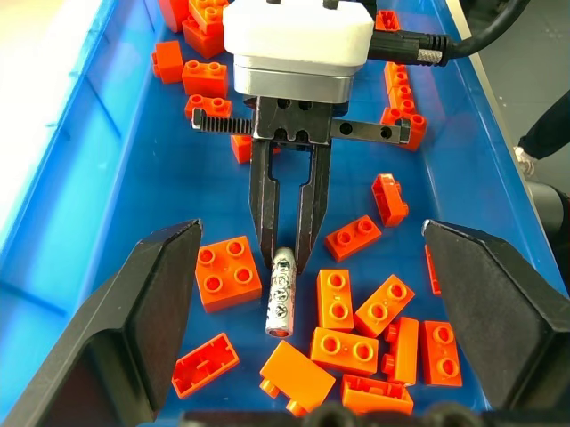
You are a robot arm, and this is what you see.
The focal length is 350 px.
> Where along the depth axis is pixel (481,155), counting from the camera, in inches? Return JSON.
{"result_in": 7.2}
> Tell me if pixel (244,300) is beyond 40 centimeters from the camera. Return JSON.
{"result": false}
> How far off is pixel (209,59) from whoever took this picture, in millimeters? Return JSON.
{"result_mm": 281}
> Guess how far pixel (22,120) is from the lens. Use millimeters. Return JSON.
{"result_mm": 235}
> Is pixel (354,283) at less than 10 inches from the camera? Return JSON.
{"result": true}
